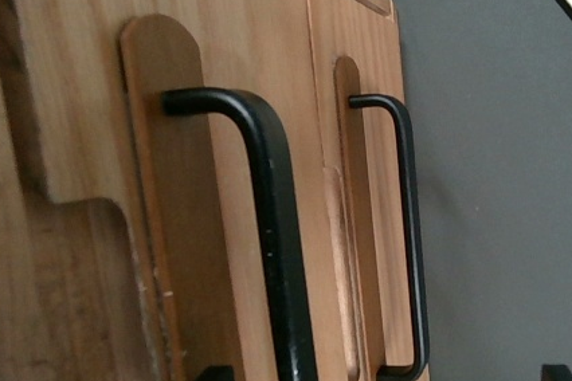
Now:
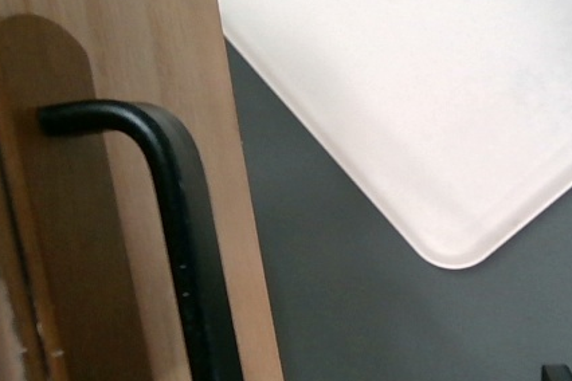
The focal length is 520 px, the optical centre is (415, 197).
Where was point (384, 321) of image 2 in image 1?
out of view
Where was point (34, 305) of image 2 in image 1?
moved
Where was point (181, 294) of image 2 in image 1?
on the gripper
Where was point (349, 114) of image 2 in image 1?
out of view
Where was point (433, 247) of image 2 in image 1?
out of view
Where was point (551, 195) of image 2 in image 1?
out of view
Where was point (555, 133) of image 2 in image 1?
out of view
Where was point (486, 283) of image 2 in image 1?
out of view
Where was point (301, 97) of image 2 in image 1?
out of view
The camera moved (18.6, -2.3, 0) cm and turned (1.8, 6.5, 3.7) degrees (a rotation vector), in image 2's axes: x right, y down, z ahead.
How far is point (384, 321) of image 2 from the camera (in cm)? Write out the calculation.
Match in image 1: out of view, so can't triangulate
Depth by eye: about 40.5 cm
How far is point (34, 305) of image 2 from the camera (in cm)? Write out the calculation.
Match in image 1: it moved, so can't triangulate
Depth by eye: about 12.1 cm
